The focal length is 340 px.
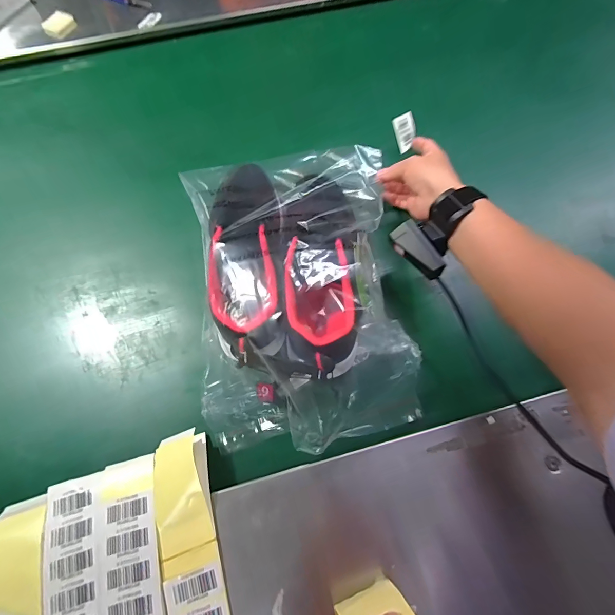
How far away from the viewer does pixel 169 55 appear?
0.601 m

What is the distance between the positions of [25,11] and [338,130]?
640 millimetres

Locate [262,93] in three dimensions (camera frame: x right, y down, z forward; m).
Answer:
(-0.094, -0.440, 0.684)

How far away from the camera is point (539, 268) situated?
0.295 m

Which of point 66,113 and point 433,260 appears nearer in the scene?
point 433,260

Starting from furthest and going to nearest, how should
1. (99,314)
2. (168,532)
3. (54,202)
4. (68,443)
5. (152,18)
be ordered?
(152,18) → (54,202) → (99,314) → (68,443) → (168,532)

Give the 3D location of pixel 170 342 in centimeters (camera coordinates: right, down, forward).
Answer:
(-17.2, 4.3, 42.3)

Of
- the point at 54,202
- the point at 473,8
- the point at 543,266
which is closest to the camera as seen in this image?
the point at 543,266

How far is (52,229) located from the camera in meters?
0.530

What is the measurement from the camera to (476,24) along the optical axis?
0.676 metres

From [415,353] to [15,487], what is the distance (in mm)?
461

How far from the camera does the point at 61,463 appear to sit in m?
0.379

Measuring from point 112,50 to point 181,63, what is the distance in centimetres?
12.5

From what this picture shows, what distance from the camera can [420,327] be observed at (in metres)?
0.440

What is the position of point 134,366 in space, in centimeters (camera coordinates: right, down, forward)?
(-21.0, 7.1, 40.9)

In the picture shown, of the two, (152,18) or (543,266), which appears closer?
(543,266)

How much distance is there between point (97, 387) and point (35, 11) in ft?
2.471

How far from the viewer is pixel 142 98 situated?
588 mm

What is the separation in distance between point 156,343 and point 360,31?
2.390ft

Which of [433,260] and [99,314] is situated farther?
[99,314]

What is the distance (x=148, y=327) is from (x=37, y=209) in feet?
1.050

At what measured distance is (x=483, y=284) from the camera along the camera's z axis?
0.335 meters

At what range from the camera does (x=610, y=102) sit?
569 millimetres
